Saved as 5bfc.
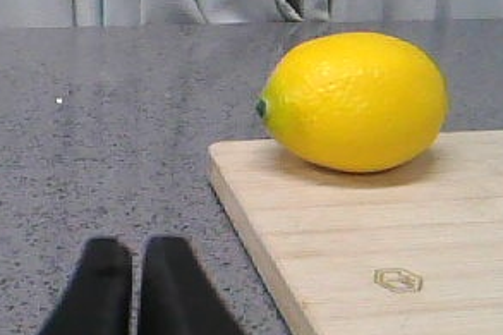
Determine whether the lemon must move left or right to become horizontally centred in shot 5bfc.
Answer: left
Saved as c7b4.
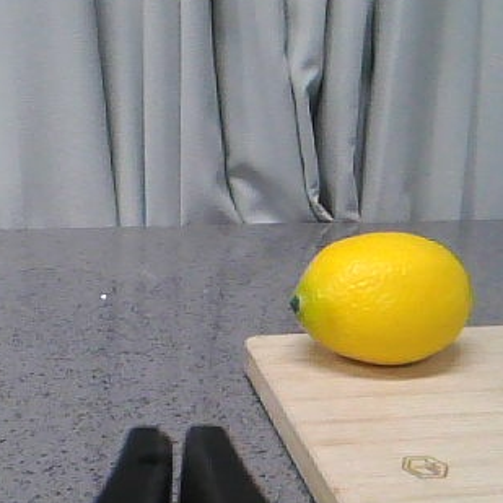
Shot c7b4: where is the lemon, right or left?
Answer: right
